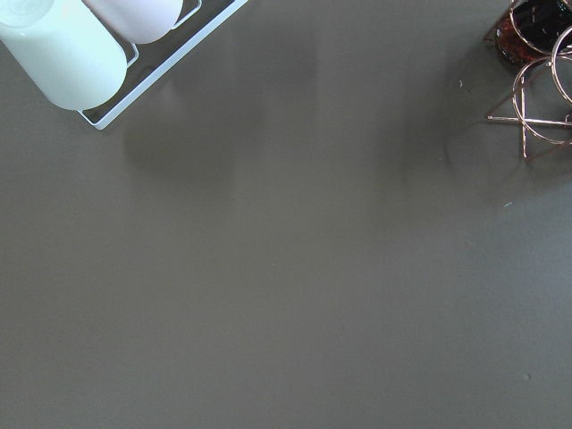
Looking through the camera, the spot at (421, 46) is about 45 centimeters away.
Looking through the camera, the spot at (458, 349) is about 41 centimeters away.
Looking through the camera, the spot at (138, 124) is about 44 centimeters away.
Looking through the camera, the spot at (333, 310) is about 41 centimeters away.
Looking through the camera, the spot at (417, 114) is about 44 centimeters away.
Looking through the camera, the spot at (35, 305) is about 41 centimeters away.
